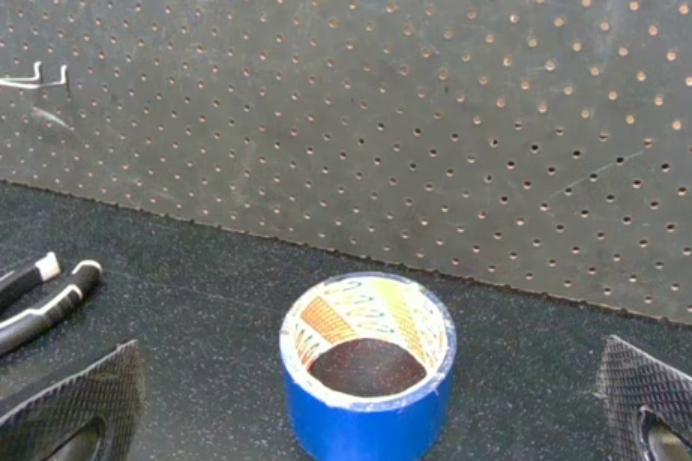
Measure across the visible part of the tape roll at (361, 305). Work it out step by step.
Physical size ≈ 7.8 cm
Edge pixels: (285, 368), (453, 364)
Apparent size = sqrt((453 - 285)^2 + (368 - 364)^2) = 168 px
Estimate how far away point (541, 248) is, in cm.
34.1
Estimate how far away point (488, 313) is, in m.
0.335
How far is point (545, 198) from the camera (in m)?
0.328
